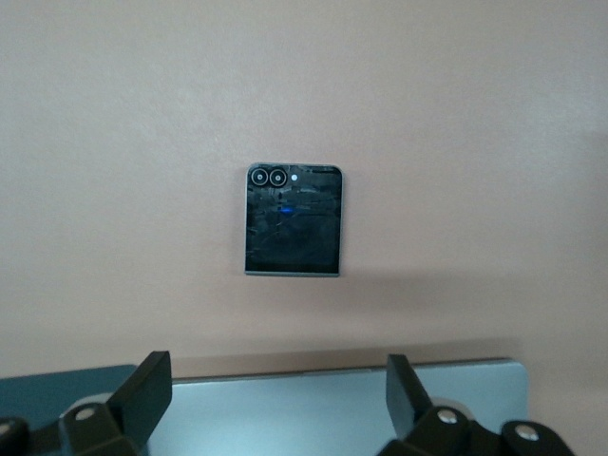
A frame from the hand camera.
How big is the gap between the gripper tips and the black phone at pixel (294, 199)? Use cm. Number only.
14
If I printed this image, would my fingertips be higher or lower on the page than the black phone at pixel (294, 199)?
lower
